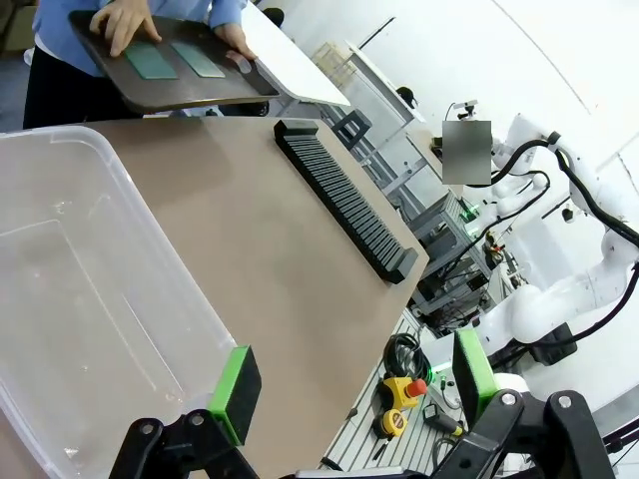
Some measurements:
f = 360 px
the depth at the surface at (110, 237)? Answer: 36.3 centimeters.
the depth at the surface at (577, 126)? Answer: 327.5 centimeters.
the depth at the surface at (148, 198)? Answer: 47.8 centimeters.
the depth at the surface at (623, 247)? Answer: 64.4 centimeters.
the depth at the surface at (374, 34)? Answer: 381.3 centimeters.
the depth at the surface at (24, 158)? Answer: 28.0 centimeters.
